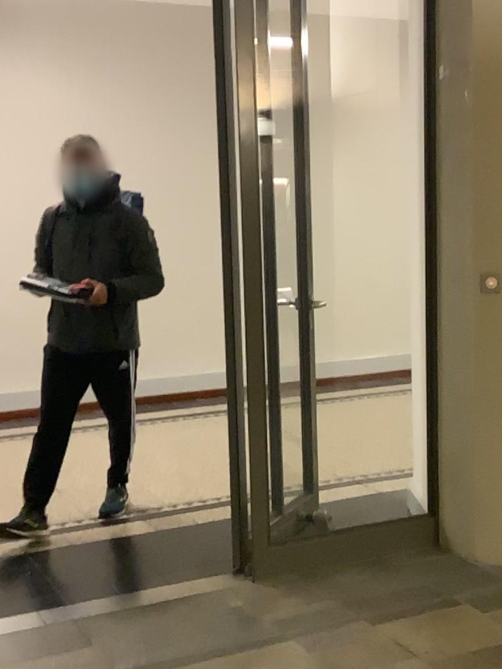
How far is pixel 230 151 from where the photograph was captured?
13.9 feet

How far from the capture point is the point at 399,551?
4.64 m

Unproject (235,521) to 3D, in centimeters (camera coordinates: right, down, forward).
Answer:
(-6, 75, 442)

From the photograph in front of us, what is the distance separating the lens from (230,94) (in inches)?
168

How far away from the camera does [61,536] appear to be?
4.89 meters

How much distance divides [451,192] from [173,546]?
1919 mm

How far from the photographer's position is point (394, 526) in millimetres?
4938

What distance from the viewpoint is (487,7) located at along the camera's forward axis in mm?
4192

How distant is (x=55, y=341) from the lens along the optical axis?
16.1 feet

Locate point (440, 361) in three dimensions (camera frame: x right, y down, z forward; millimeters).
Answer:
(811, 117, 4625)

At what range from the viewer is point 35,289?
4955 millimetres

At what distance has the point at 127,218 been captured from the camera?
503 centimetres

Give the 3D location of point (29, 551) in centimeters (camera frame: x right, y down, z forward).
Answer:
(-94, 93, 476)

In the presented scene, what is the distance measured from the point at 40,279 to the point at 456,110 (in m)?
1.95
